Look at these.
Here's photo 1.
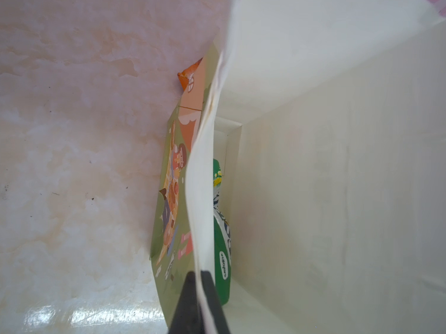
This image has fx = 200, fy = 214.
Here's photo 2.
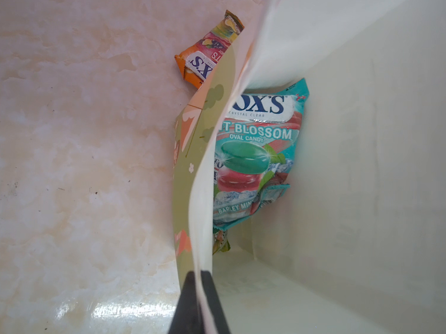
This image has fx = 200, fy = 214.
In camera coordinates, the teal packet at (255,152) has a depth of 206 millimeters.
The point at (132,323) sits 258 millimeters from the camera.
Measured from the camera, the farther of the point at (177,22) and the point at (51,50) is the point at (177,22).
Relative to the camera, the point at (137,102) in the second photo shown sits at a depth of 295 millimeters.
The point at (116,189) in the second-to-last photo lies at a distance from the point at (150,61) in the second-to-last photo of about 198 millimeters.
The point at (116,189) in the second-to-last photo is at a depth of 265 millimeters.
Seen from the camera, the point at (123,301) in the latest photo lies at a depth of 256 millimeters.
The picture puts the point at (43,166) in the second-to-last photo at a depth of 226 millimeters.
